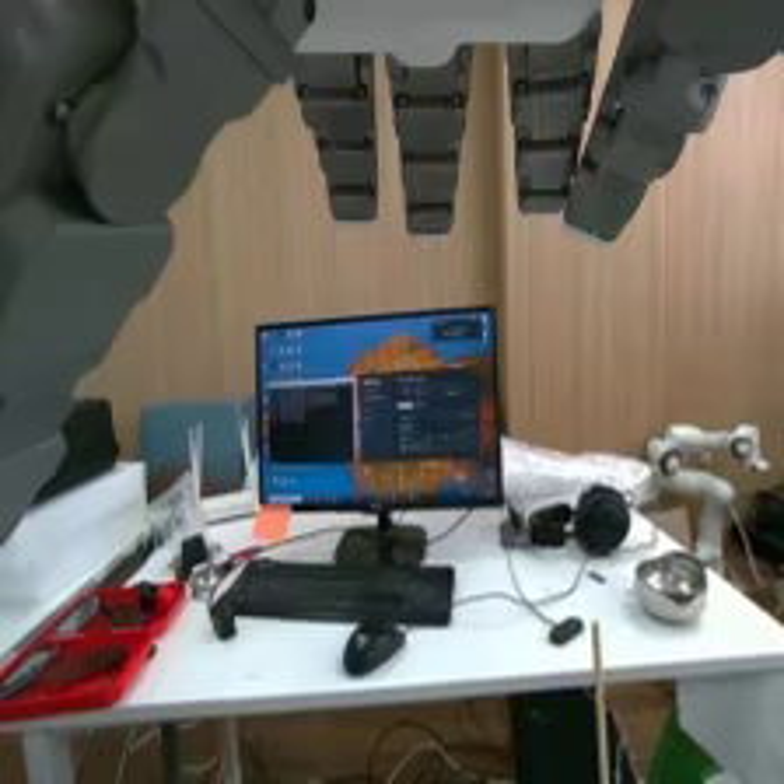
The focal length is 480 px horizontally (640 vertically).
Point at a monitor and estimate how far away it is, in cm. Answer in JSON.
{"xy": [379, 414], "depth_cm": 105.7}
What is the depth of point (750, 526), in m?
2.670
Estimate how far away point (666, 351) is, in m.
2.645
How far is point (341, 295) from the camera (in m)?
2.737
